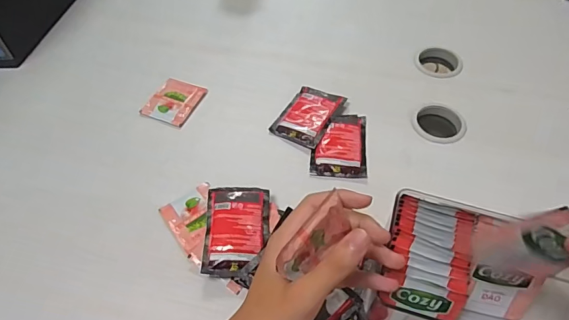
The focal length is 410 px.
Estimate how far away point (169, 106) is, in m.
0.560
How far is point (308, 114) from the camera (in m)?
0.530
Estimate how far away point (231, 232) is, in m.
0.429
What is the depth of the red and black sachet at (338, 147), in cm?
51.1
